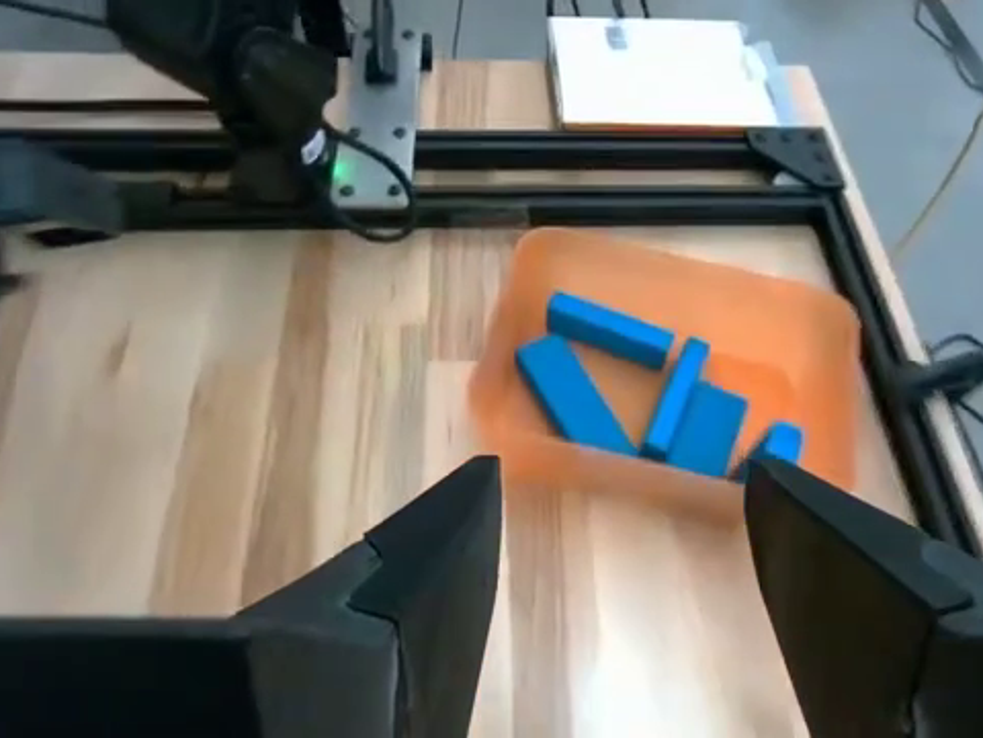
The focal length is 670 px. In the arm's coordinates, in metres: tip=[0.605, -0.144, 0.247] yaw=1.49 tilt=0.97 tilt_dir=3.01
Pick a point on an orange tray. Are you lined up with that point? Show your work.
Orange tray: at (777, 353)
Where the gripper would land, going straight down: (541, 710)
Gap right in the image ≈ 0.138 m
Gap up in the image ≈ 0.195 m
Image right, in the arm's axes = (cos(yaw), sin(yaw)) = (cos(1.49), sin(1.49)) = (0.081, 0.997)
Image up, in the arm's axes = (-sin(yaw), cos(yaw)) = (-0.997, 0.081)
Move = gap right · image right + gap up · image up = 0.138 · (0.081, 0.997) + 0.195 · (-0.997, 0.081) = (-0.183, 0.153) m
New position = tip + move = (0.605, -0.144) + (-0.183, 0.153) = (0.422, 0.009) m
Distance to move = √((-0.183)² + 0.153²) = 0.239 m
Lined up (within 0.02 m)? 0.239 ≥ 0.02, so no
